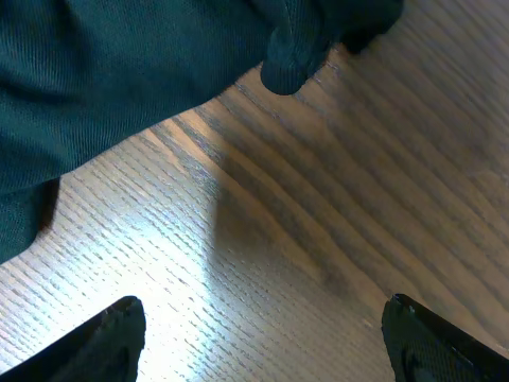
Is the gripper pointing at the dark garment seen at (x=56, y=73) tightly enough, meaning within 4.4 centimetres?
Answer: No.
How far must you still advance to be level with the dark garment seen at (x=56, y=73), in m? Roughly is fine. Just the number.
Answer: 0.06
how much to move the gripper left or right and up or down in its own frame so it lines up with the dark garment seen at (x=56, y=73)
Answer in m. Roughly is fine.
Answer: 0.07 left, 0.06 up
